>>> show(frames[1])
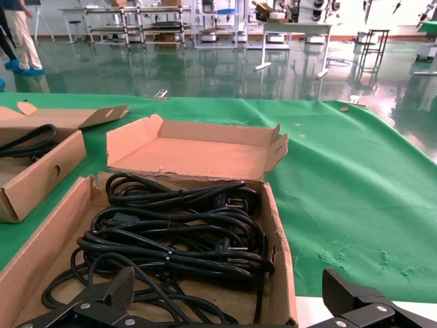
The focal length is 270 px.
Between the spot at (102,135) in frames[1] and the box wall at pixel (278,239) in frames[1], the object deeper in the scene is the spot at (102,135) in frames[1].
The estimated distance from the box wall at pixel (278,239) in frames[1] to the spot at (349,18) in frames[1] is 17.1 feet.
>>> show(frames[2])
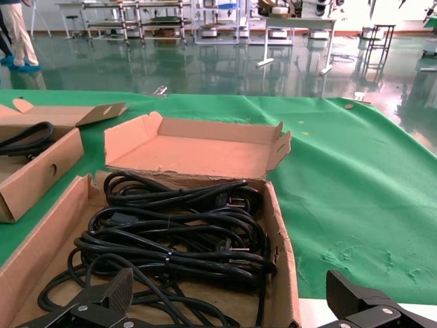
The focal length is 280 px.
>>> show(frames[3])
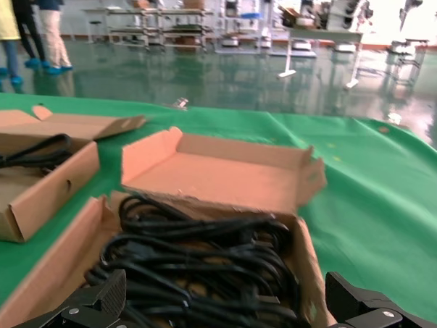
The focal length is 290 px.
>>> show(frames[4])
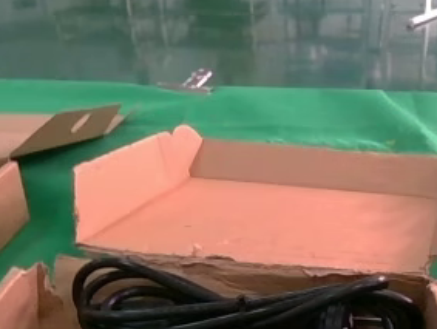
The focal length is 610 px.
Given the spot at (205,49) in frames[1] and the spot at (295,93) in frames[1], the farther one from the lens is the spot at (205,49) in frames[1].
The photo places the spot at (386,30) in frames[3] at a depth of 14.1 feet.
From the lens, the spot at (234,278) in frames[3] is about 0.9 feet away.
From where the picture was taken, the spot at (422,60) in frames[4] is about 10.1 feet away.
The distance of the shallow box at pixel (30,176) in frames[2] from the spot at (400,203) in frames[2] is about 1.6 feet.
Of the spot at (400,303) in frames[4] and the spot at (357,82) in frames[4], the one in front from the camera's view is the spot at (400,303) in frames[4].
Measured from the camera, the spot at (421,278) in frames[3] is 1.0 feet away.
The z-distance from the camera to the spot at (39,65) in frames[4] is 11.5 feet.
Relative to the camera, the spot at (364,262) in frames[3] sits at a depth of 1.0 feet.
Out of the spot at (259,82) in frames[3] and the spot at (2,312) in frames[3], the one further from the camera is the spot at (259,82) in frames[3].
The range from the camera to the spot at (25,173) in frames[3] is 1.5 feet.
